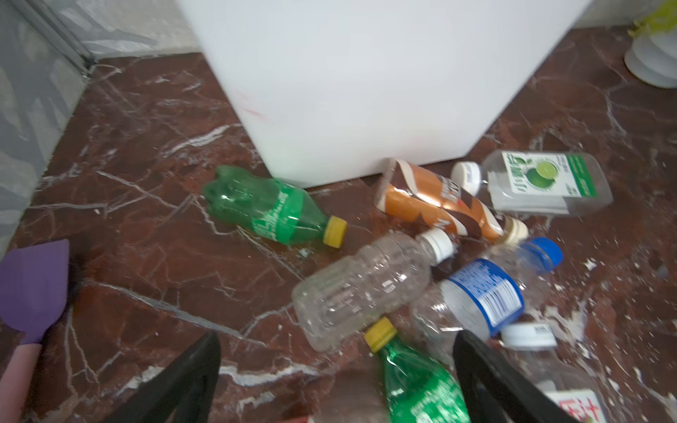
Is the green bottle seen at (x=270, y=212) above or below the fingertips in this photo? In the photo, the green bottle seen at (x=270, y=212) is above the fingertips.
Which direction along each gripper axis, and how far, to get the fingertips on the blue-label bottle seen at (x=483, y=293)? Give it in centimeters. It's 13.0 centimeters to the right, 6.5 centimeters down and 9.2 centimeters forward in the gripper's frame.
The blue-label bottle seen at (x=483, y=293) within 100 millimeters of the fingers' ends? No
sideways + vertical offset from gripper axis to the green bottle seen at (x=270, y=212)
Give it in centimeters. Aligning the claw with the green bottle seen at (x=270, y=212) in the end effector's frame takes 6.4 centimeters to the left and 2.2 centimeters down.
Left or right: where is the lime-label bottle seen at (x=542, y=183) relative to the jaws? For the lime-label bottle seen at (x=542, y=183), it's right.
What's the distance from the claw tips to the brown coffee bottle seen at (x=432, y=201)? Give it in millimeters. I'd put it at 189 millimeters.
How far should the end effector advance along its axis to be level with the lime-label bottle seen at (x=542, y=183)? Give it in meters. Looks like 0.188 meters.
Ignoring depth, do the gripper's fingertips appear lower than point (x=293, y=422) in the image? No.
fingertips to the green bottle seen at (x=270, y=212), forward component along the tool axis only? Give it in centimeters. About 15.4 centimeters.
